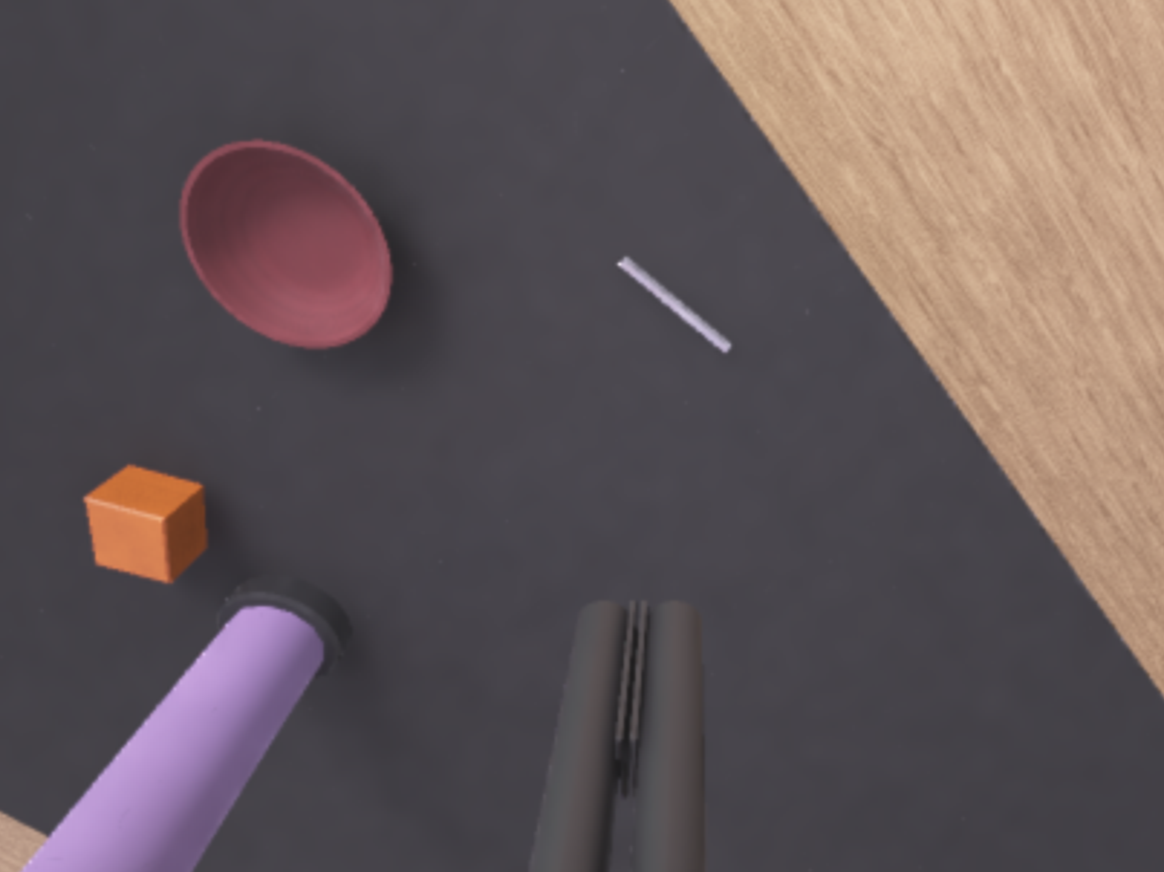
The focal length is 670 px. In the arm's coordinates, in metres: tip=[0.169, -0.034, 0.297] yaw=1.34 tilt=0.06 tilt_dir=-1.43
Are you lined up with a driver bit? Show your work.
Driver bit: pixel (674, 304)
Spot straight below the gripper: (696, 249)
Error right in the image ≈ -0.012 m
Error up in the image ≈ -0.028 m
Image right, in the arm's axes = (cos(yaw), sin(yaw)) = (cos(1.34), sin(1.34)) = (0.229, 0.973)
Image up, in the arm's axes = (-sin(yaw), cos(yaw)) = (-0.973, 0.229)
Move = error right · image right + error up · image up = -0.012 · (0.229, 0.973) + (-0.028) · (-0.973, 0.229) = (0.024, -0.018) m
Target = tip + move = (0.169, -0.034) + (0.024, -0.018) = (0.193, -0.052) m
Length of the move = √(0.024² + (-0.018)²) = 0.030 m
Lined up (within 0.02 m)? 0.030 ≥ 0.02, so no
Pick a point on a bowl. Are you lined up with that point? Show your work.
Bowl: pixel (284, 243)
Spot straight below the gripper: (696, 249)
Error right in the image ≈ -0.220 m
Error up in the image ≈ 0.005 m
Image right, in the arm's axes = (cos(yaw), sin(yaw)) = (cos(1.34), sin(1.34)) = (0.229, 0.973)
Image up, in the arm's axes = (-sin(yaw), cos(yaw)) = (-0.973, 0.229)
Move = error right · image right + error up · image up = -0.220 · (0.229, 0.973) + 0.005 · (-0.973, 0.229) = (-0.055, -0.213) m
Target = tip + move = (0.169, -0.034) + (-0.055, -0.213) = (0.114, -0.247) m
Length of the move = √((-0.055)² + (-0.213)²) = 0.220 m
Lined up (within 0.02 m)? 0.220 ≥ 0.02, so no
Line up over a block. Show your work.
Block: pixel (148, 524)
Spot straight below the gripper: (696, 249)
Error right in the image ≈ -0.340 m
Error up in the image ≈ -0.163 m
Image right, in the arm's axes = (cos(yaw), sin(yaw)) = (cos(1.34), sin(1.34)) = (0.229, 0.973)
Image up, in the arm's axes = (-sin(yaw), cos(yaw)) = (-0.973, 0.229)
Move = error right · image right + error up · image up = -0.340 · (0.229, 0.973) + (-0.163) · (-0.973, 0.229) = (0.081, -0.368) m
Target = tip + move = (0.169, -0.034) + (0.081, -0.368) = (0.250, -0.402) m
Length of the move = √(0.081² + (-0.368)²) = 0.377 m
Lined up before the move (within 0.02 m)? 0.377 ≥ 0.02, so no
